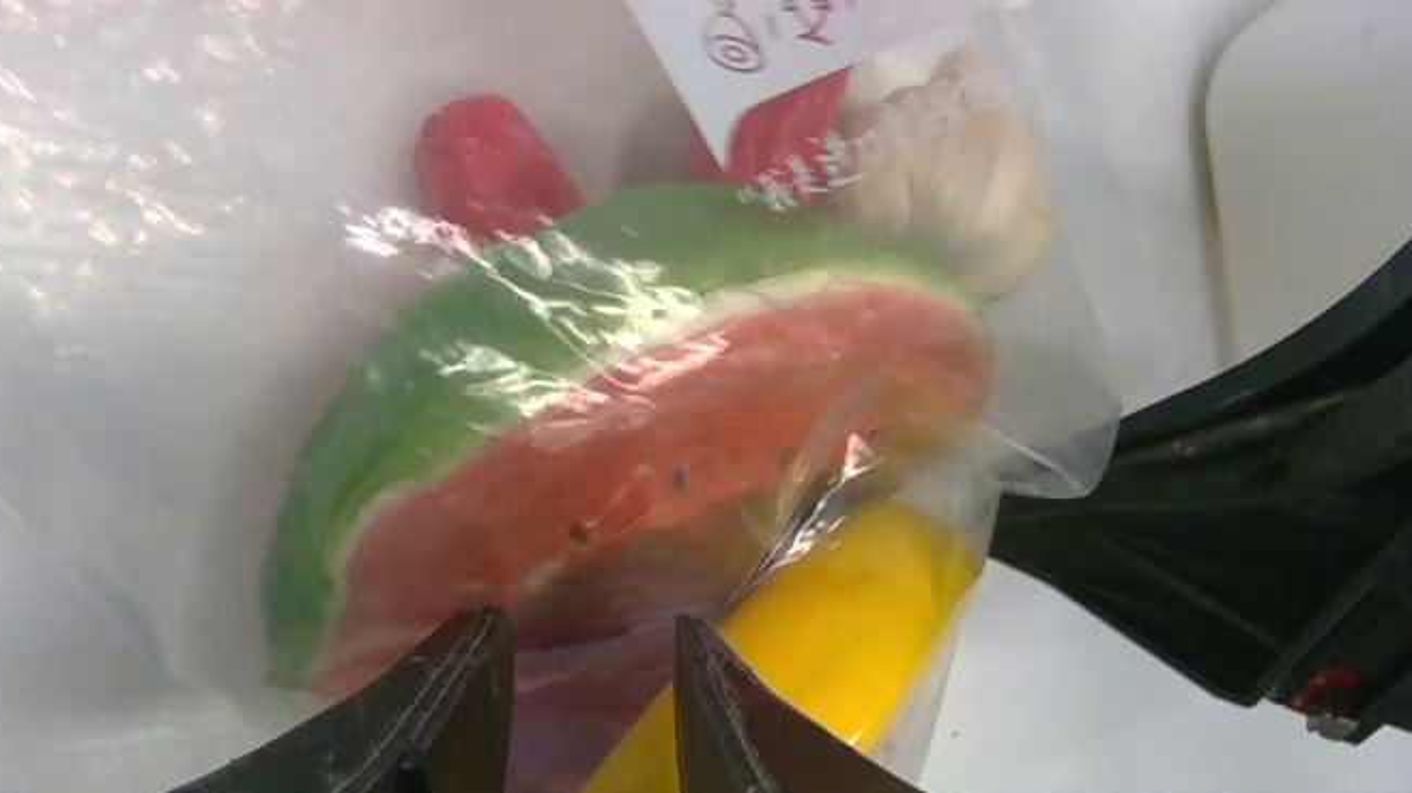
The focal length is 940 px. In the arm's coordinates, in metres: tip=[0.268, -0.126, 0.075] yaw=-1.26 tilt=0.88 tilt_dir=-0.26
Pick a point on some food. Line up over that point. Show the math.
Food: at (600, 387)
Spot straight below the gripper: (552, 613)
Gap right in the image: about 0.002 m
Gap up in the image: about 0.038 m
Image right, in the arm's axes = (cos(yaw), sin(yaw)) = (cos(-1.26), sin(-1.26)) = (0.306, -0.952)
Image up, in the arm's axes = (-sin(yaw), cos(yaw)) = (0.952, 0.306)
Move = gap right * image right + gap up * image up = 0.002 * (0.306, -0.952) + 0.038 * (0.952, 0.306) = (0.037, 0.010) m
New position = tip + move = (0.268, -0.126) + (0.037, 0.010) = (0.305, -0.116) m
Length of the move = sqrt(0.037^2 + 0.010^2) = 0.038 m
Lined up before the move (within 0.02 m)? 0.038 >= 0.02, so no
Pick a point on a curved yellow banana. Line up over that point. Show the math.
Curved yellow banana: at (834, 628)
Spot straight below the gripper: (552, 613)
Gap right in the image: about 0.045 m
Gap up in the image: about -0.004 m
Image right, in the arm's axes = (cos(yaw), sin(yaw)) = (cos(-1.26), sin(-1.26)) = (0.306, -0.952)
Image up, in the arm's axes = (-sin(yaw), cos(yaw)) = (0.952, 0.306)
Move = gap right * image right + gap up * image up = 0.045 * (0.306, -0.952) + (-0.004) * (0.952, 0.306) = (0.010, -0.044) m
New position = tip + move = (0.268, -0.126) + (0.010, -0.044) = (0.278, -0.170) m
Length of the move = sqrt(0.010^2 + (-0.044)^2) = 0.045 m
Lined up before the move (within 0.02 m)? 0.045 >= 0.02, so no
